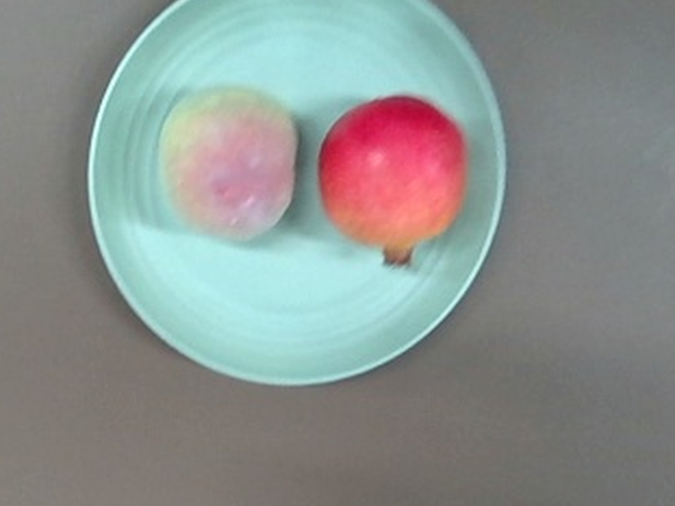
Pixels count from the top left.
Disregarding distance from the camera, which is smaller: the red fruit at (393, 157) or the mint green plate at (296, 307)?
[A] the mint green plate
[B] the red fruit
B

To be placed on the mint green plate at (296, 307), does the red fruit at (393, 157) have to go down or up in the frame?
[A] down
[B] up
A

